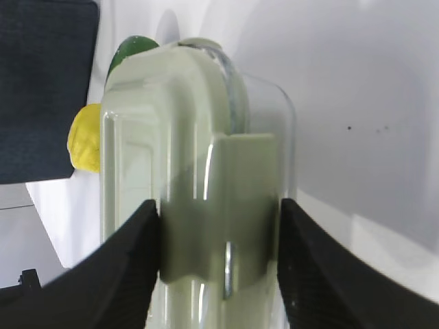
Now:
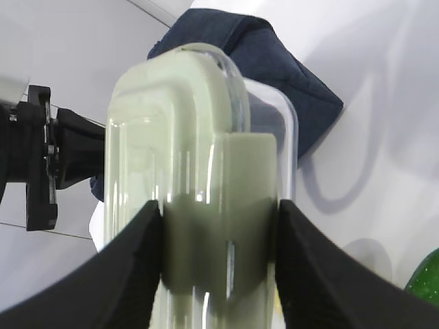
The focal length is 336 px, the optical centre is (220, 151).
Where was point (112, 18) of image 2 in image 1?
out of view
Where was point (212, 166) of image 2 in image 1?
moved
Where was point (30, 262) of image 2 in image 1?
out of view
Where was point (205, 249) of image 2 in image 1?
moved
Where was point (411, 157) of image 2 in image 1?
out of view
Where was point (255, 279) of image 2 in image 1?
moved
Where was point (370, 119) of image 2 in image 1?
out of view
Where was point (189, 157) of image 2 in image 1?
moved
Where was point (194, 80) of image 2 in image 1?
moved
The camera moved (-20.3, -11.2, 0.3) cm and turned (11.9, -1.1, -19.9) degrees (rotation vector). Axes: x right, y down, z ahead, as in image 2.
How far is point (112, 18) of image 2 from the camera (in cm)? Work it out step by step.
In image 1: out of view, so can't triangulate
Depth ≈ 101.3 cm
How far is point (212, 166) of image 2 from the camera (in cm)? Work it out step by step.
In image 1: it moved, so can't triangulate
Depth ≈ 9.5 cm
